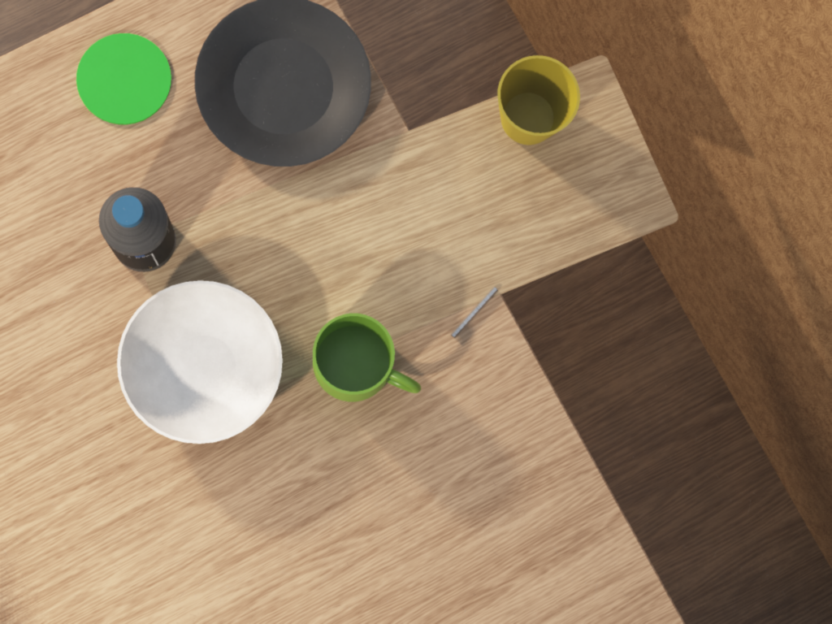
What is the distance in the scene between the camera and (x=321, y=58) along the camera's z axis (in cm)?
176.0

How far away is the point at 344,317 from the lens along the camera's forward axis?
164.4 cm

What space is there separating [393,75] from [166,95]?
0.768m

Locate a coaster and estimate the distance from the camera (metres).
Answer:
[123,79], 1.742 metres

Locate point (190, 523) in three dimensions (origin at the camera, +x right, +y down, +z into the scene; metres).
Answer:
(-0.238, 0.223, 1.676)

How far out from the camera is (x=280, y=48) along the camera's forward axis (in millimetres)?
1759

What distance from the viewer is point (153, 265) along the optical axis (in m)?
1.691

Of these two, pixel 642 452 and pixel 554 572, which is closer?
pixel 554 572

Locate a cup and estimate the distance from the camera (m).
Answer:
(537, 99), 1.767 m

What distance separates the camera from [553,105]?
1.758 m

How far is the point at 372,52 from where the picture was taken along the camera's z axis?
2.465 meters

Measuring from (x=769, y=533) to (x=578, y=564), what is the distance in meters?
0.781

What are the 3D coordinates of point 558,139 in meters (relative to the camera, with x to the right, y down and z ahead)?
(0.158, -0.192, 1.766)

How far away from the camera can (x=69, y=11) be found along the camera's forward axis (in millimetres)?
2446

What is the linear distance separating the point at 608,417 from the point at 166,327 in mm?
909

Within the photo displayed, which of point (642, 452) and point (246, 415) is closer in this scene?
point (246, 415)

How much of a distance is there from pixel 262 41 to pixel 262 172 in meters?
0.147

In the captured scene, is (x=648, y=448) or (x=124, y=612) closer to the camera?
(x=124, y=612)

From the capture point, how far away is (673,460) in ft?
7.855
